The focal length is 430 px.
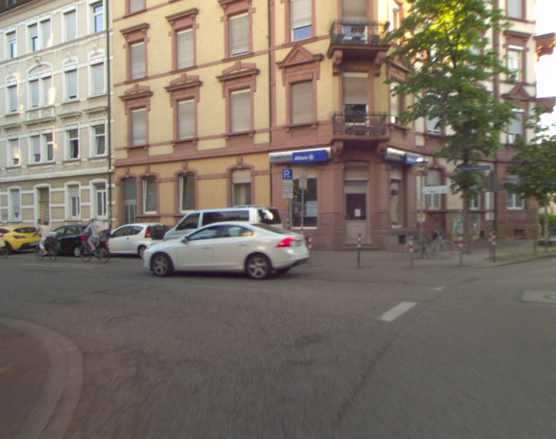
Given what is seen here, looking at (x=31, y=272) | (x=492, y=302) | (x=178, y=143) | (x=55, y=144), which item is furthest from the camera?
(x=55, y=144)

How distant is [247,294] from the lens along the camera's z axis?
364 inches

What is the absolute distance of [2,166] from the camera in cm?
3068

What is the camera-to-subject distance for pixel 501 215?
23.3m

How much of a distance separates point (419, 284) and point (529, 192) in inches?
504

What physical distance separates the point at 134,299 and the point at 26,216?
24.4 metres

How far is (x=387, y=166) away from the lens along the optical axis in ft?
59.6

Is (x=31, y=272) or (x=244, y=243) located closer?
(x=244, y=243)

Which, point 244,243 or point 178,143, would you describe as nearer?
point 244,243

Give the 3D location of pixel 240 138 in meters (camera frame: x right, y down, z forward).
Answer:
(-1.68, -3.79, 20.44)

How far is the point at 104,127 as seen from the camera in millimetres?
25575

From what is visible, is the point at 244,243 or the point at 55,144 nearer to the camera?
the point at 244,243

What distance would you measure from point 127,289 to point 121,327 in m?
3.65

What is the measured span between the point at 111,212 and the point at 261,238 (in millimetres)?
16884

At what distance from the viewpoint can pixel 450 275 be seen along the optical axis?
11838 millimetres

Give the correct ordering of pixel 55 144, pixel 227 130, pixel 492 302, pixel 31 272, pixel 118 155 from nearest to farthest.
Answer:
pixel 492 302
pixel 31 272
pixel 227 130
pixel 118 155
pixel 55 144

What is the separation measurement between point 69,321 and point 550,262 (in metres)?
14.9

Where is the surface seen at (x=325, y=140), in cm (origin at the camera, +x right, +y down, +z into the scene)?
(207, -330, 1793)

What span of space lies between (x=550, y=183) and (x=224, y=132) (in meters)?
15.0

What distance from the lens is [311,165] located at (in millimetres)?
18712

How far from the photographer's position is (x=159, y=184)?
23149 millimetres

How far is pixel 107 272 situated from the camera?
13.9 meters

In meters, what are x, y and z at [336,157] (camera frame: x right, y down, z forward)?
(2.50, -2.55, 17.63)
